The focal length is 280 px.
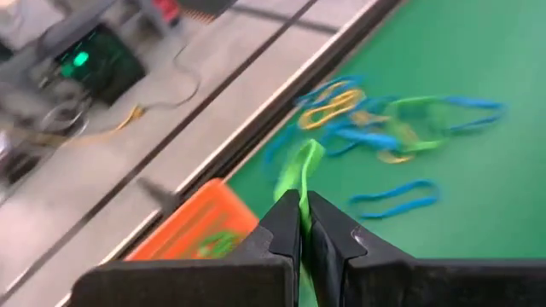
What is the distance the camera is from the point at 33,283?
1526mm

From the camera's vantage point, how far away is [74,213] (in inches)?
67.77

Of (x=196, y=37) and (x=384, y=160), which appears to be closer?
(x=384, y=160)

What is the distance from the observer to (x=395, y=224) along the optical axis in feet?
0.78

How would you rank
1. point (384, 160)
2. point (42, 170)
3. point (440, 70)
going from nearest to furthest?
point (384, 160), point (440, 70), point (42, 170)

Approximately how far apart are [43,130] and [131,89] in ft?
2.77

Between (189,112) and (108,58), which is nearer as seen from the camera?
(189,112)

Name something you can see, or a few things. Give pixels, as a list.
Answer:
- green rubber band (304, 174)

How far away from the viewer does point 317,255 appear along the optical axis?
81 mm

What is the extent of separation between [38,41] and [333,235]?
2806mm

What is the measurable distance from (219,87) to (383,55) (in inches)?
64.56

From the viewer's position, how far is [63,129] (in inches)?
90.18

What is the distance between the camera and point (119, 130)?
203.2 centimetres

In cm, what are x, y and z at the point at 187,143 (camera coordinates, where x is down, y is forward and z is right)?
(-7.5, 167.8, -53.6)

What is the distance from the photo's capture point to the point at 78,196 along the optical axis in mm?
1799

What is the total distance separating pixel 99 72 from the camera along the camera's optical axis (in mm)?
2223

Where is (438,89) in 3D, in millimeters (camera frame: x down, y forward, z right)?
(-73, 299, 177)

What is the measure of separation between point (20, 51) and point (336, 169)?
2797 millimetres
